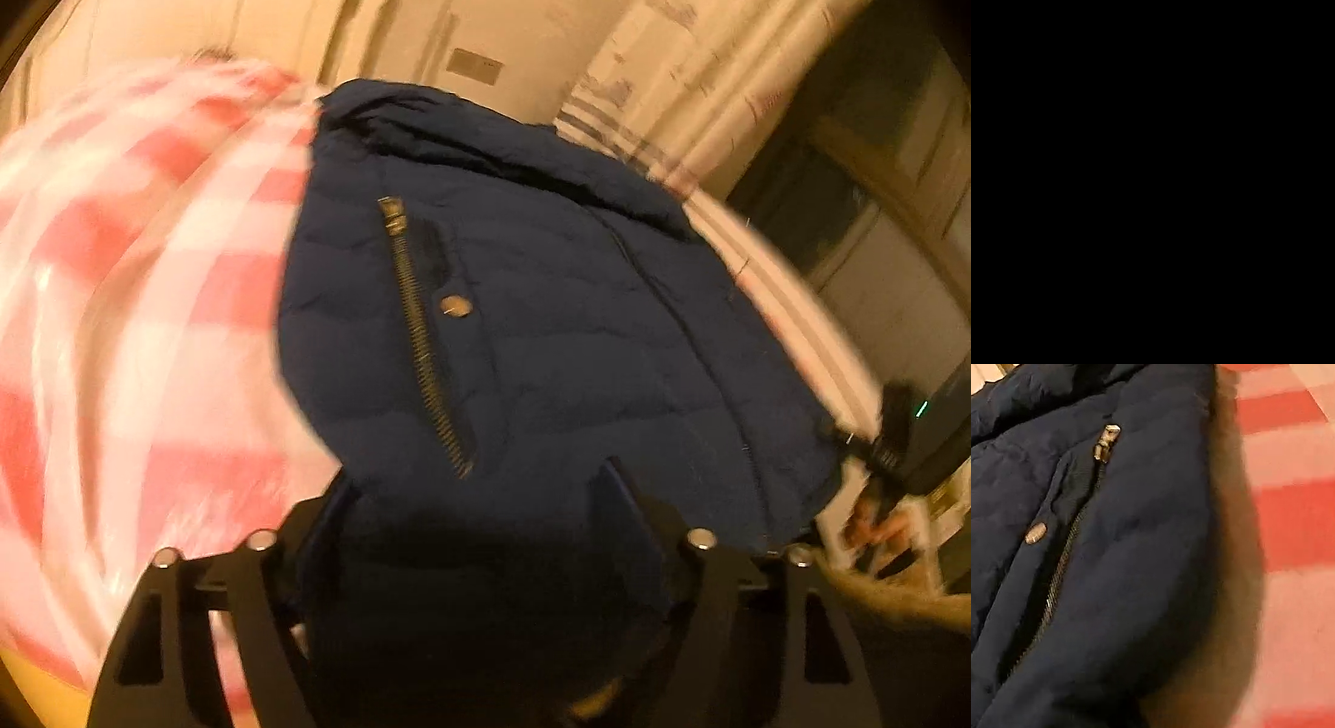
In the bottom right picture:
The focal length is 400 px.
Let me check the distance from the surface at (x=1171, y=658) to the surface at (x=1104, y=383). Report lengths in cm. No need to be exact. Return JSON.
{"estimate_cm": 25}
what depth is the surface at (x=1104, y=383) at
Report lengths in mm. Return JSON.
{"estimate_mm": 307}
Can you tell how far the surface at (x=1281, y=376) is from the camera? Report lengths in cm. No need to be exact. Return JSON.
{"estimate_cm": 28}
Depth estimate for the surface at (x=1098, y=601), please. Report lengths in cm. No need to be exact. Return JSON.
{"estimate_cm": 12}
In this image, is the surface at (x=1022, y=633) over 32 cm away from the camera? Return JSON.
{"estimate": false}
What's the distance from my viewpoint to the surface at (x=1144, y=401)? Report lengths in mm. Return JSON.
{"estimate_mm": 243}
